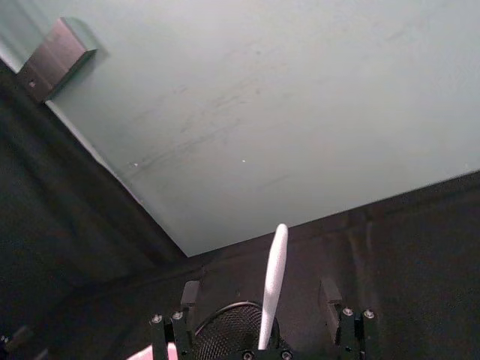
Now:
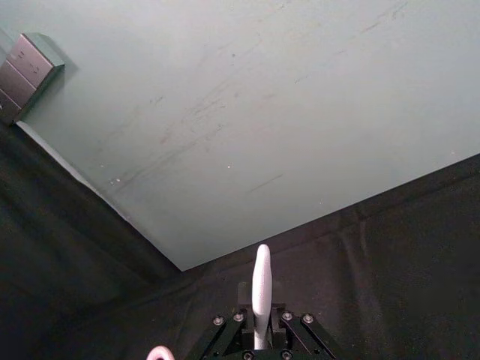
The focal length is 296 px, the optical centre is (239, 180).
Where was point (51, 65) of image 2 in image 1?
[84, 49]
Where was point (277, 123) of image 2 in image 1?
[295, 122]
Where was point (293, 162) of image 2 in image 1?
[307, 161]
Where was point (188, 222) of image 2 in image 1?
[199, 211]
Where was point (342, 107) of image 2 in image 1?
[360, 112]
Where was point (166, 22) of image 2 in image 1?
[196, 16]
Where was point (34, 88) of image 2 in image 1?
[65, 70]
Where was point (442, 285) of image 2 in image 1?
[439, 285]
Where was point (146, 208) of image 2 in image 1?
[160, 194]
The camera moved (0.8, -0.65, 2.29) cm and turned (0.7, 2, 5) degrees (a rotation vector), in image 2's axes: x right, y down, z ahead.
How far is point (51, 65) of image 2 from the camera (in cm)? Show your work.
Match in image 1: (84, 49)
Lens distortion: small
Corrected for the turn = (84, 49) rotated by (-0.7, -2, -5) degrees = (60, 65)
Parallax in x = 60 - 51 = 9 px, too small to triangulate
Depth by eye ≈ 68.0 cm
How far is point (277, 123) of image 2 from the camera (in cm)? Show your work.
Match in image 1: (295, 122)
Lens distortion: small
Corrected for the turn = (295, 122) rotated by (-0.7, -2, -5) degrees = (279, 122)
Parallax in x = 279 - 277 = 2 px, too small to triangulate
Depth by eye ≈ 69.0 cm
